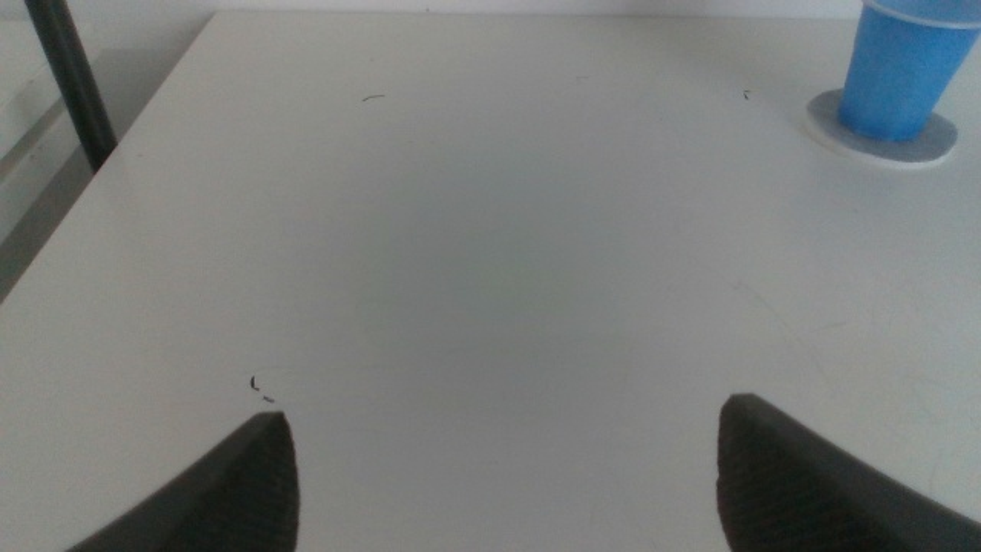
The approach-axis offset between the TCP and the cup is 29.0 centimetres.
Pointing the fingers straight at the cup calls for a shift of 22.3 centimetres right and 6.1 centimetres up.
